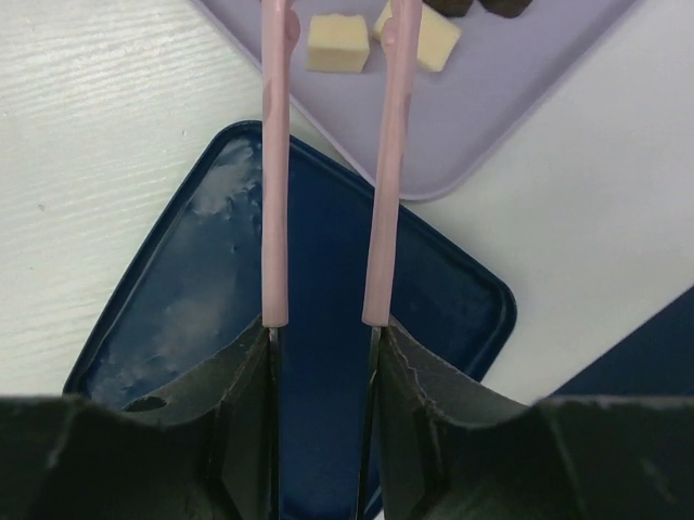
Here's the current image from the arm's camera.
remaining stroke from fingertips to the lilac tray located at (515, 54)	14.3 centimeters
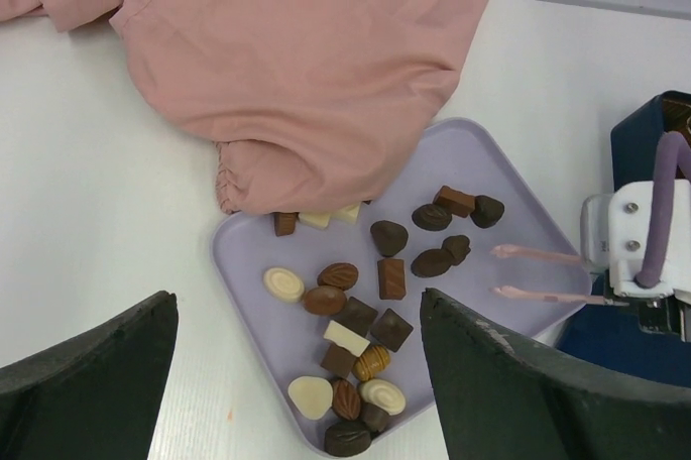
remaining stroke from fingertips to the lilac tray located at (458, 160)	26.4 centimeters
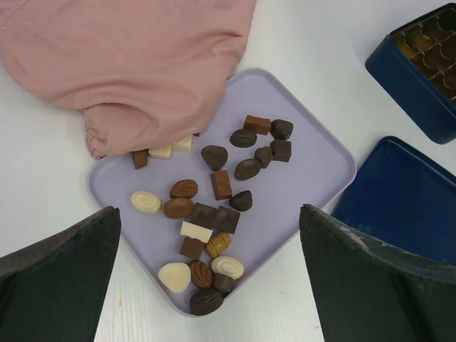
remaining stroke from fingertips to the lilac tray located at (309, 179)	17.3 centimeters
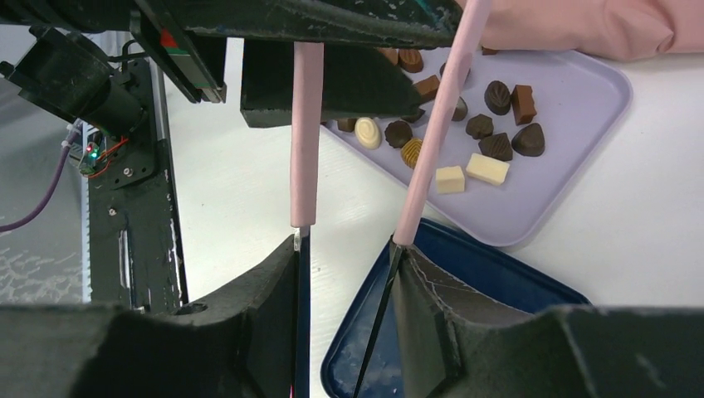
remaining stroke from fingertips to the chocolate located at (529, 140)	17.8 centimeters
